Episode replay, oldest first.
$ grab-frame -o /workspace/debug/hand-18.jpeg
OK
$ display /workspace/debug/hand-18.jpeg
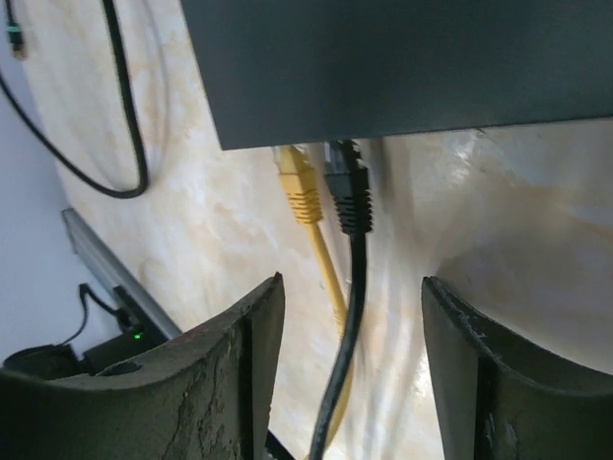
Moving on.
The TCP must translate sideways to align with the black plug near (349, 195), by 0.1 cm left.
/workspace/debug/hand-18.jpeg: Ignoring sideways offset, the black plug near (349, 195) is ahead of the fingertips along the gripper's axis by 1.7 cm.
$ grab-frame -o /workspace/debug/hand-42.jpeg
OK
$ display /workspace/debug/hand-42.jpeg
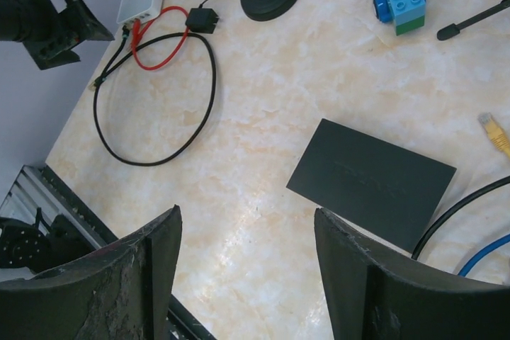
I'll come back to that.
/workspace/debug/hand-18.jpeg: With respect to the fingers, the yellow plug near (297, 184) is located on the left.
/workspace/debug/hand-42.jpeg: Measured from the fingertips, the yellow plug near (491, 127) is 30.9 cm away.
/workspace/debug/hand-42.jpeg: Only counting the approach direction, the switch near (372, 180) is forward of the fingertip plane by 13.2 cm.
